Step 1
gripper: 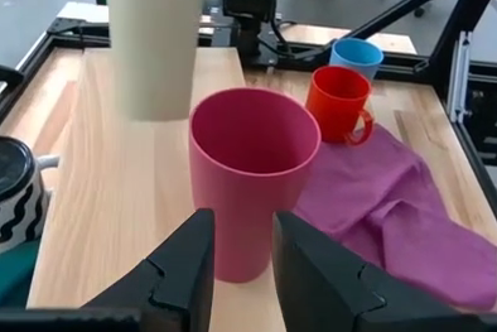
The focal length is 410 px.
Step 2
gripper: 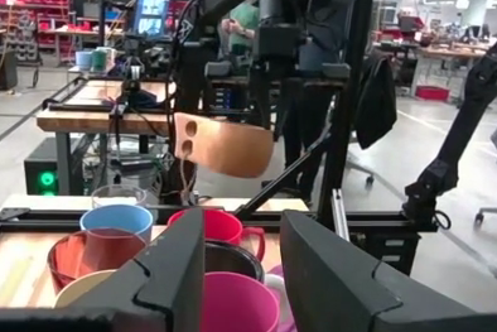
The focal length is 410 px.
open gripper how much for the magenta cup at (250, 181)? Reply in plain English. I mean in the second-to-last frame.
About 6.6 cm across.

